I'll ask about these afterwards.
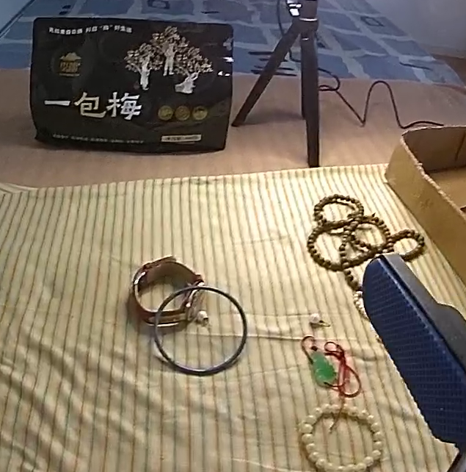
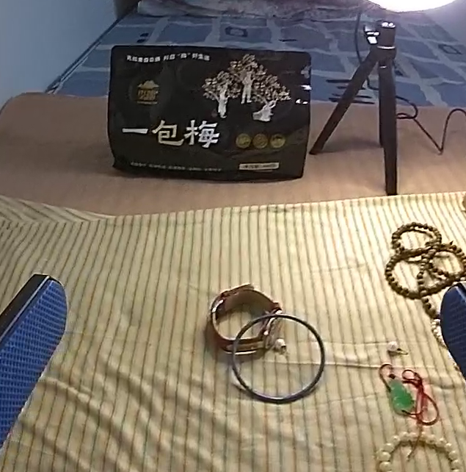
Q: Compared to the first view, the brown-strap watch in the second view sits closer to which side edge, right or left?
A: right
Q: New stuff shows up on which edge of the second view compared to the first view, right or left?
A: left
